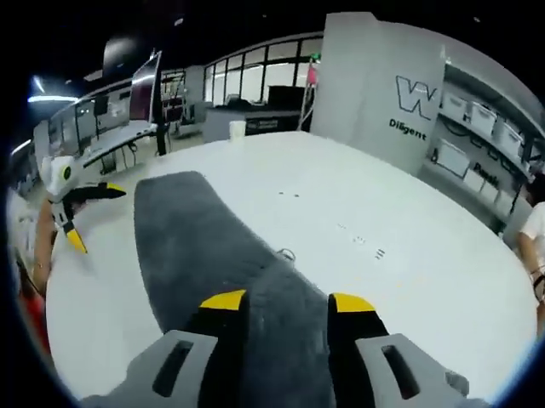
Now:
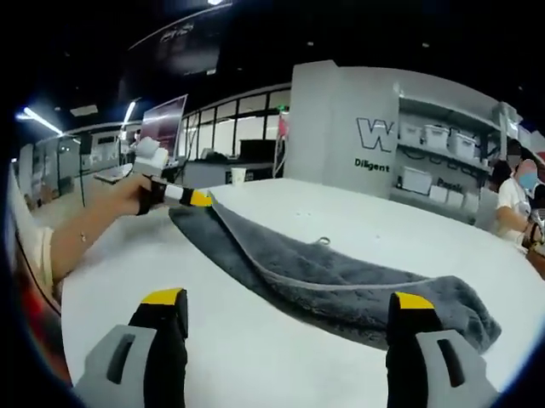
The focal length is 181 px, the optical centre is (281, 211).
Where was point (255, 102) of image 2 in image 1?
[286, 49]
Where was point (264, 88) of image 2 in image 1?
[295, 36]
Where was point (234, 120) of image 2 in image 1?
[263, 66]
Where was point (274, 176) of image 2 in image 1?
[300, 125]
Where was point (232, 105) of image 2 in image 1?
[261, 52]
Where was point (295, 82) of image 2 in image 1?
[328, 31]
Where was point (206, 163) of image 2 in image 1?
[227, 110]
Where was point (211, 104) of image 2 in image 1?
[239, 50]
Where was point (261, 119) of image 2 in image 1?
[292, 66]
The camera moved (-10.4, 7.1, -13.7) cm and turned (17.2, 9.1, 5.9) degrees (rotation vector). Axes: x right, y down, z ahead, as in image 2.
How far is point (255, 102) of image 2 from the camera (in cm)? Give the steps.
Same point in image 1: (286, 49)
Lens distortion: too large to triangulate
Estimated depth ≈ 372.6 cm
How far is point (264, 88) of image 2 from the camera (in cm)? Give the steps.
Same point in image 1: (295, 36)
Lens distortion: too large to triangulate
Estimated depth ≈ 329.4 cm
